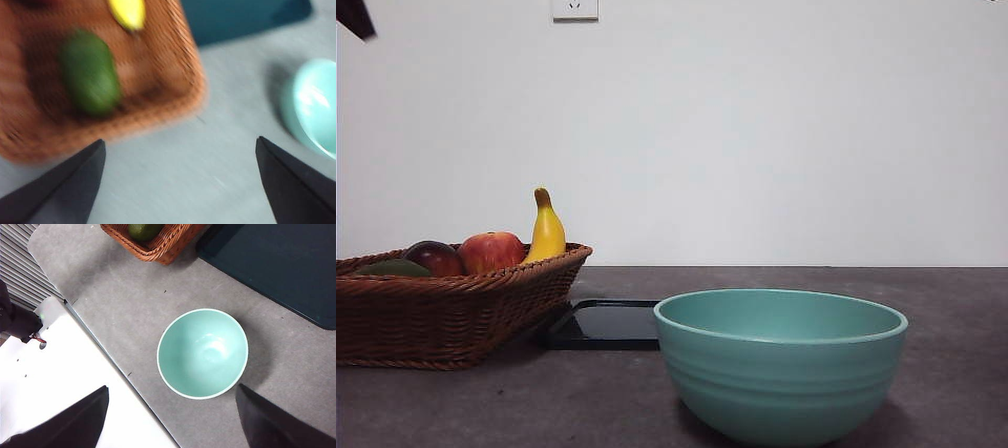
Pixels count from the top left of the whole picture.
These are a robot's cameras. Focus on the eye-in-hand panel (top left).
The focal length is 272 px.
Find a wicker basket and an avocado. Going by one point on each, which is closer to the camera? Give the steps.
Wicker basket: at (172, 44), depth ≈ 30.5 cm
Avocado: at (90, 72), depth ≈ 25.3 cm
Depths: 25.3 < 30.5
Closer: avocado
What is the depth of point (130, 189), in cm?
29.1
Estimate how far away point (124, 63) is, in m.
0.321
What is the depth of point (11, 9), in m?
0.282
